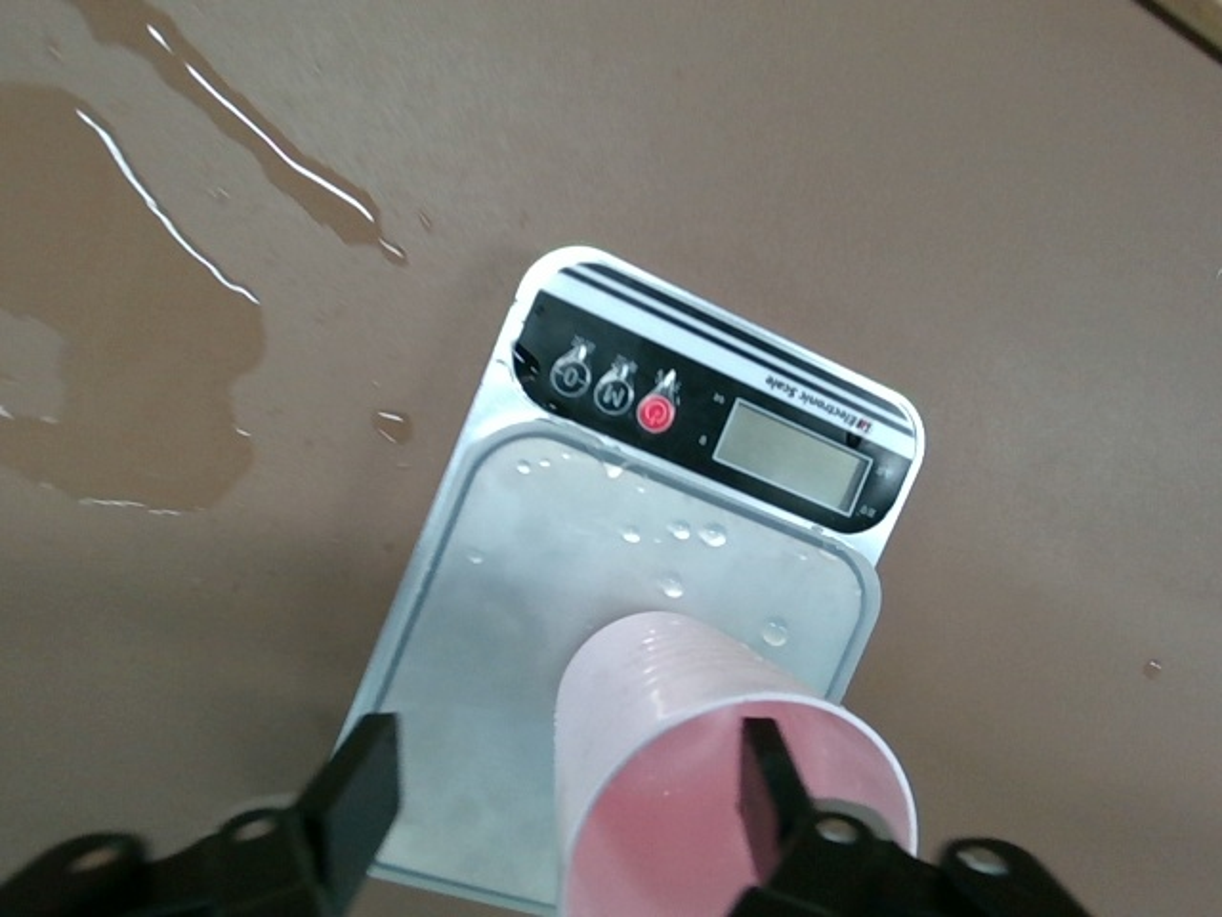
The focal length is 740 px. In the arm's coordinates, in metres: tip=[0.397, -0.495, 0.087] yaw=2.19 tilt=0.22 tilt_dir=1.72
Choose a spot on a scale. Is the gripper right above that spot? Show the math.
Scale: at (655, 457)
Spot straight below the gripper: (570, 746)
Offset right in the image ≈ 0.039 m
Offset up in the image ≈ 0.051 m
Image right, in the arm's axes = (cos(yaw), sin(yaw)) = (cos(2.19), sin(2.19)) = (-0.580, 0.814)
Image up, in the arm's axes = (-sin(yaw), cos(yaw)) = (-0.814, -0.580)
Move = offset right × image right + offset up × image up = 0.039 × (-0.580, 0.814) + 0.051 × (-0.814, -0.580) = (-0.064, 0.002) m
Target = tip + move = (0.397, -0.495) + (-0.064, 0.002) = (0.333, -0.493) m
Distance to move = √((-0.064)² + 0.002²) = 0.064 m
Lined up (within 0.02 m)? 0.064 ≥ 0.02, so no
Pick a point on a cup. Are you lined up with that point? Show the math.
Cup: at (659, 688)
Spot straight below the gripper: (570, 746)
Offset right in the image ≈ 0.021 m
Offset up in the image ≈ 0.011 m
Image right, in the arm's axes = (cos(yaw), sin(yaw)) = (cos(2.19), sin(2.19)) = (-0.580, 0.814)
Image up, in the arm's axes = (-sin(yaw), cos(yaw)) = (-0.814, -0.580)
Move = offset right × image right + offset up × image up = 0.021 × (-0.580, 0.814) + 0.011 × (-0.814, -0.580) = (-0.021, 0.011) m
Target = tip + move = (0.397, -0.495) + (-0.021, 0.011) = (0.376, -0.484) m
Distance to move = √((-0.021)² + 0.011²) = 0.024 m
Lined up (within 0.02 m)? 0.024 ≥ 0.02, so no
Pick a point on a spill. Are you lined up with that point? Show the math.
Spill: at (155, 329)
Spot straight below the gripper: (570, 746)
Offset right in the image ≈ -0.110 m
Offset up in the image ≈ 0.094 m
Image right, in the arm's axes = (cos(yaw), sin(yaw)) = (cos(2.19), sin(2.19)) = (-0.580, 0.814)
Image up, in the arm's axes = (-sin(yaw), cos(yaw)) = (-0.814, -0.580)
Move = offset right × image right + offset up × image up = -0.110 × (-0.580, 0.814) + 0.094 × (-0.814, -0.580) = (-0.013, -0.144) m
Target = tip + move = (0.397, -0.495) + (-0.013, -0.144) = (0.384, -0.639) m
Distance to move = √((-0.013)² + (-0.144)²) = 0.145 m
Lined up (within 0.02 m)? 0.145 ≥ 0.02, so no
